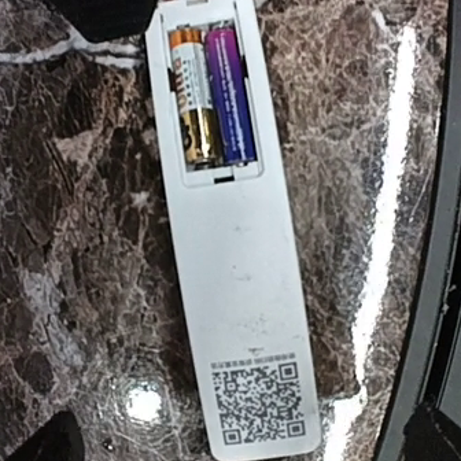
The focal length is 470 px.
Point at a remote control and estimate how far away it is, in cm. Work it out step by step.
Position in the image: (240, 268)
Endpoints: (168, 209), (288, 191)
Size in the image = sqrt((288 - 168)^2 + (209 - 191)^2) = 121 px
Physical size: about 3.5 cm
Distance from the camera = focal length * physical size / size in the image = 470 * 3.5 / 121 = 13.6 cm
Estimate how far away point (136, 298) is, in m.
0.155
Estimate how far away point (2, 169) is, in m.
0.160
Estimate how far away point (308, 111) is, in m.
0.157
